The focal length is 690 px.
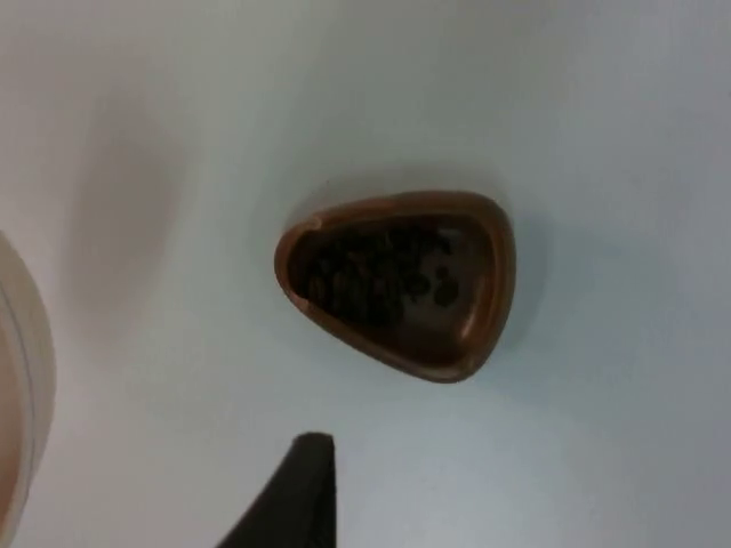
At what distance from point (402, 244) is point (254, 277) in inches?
2.59

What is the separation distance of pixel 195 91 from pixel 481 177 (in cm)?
12.3

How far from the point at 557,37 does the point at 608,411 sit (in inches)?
5.95

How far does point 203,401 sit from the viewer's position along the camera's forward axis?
11.95 inches

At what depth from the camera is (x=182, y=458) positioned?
307mm

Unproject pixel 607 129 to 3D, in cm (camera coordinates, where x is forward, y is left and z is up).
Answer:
(27.6, -9.6, 6.5)

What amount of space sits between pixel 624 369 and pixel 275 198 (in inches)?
6.27

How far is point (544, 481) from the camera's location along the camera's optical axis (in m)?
0.291

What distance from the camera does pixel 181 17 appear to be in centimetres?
28.8

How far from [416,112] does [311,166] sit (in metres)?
0.048

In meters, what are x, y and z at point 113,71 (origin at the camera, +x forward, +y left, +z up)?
(0.293, 0.104, 0.093)

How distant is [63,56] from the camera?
11.60 inches

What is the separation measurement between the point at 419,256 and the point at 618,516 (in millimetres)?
135

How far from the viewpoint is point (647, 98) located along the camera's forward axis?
273 mm

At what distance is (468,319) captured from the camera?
0.912 feet

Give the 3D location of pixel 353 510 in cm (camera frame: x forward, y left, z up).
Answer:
(30.1, 0.5, -9.4)

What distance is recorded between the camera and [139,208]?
0.977ft

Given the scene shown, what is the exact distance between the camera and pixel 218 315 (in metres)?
0.299

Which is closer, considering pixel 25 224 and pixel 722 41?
pixel 722 41
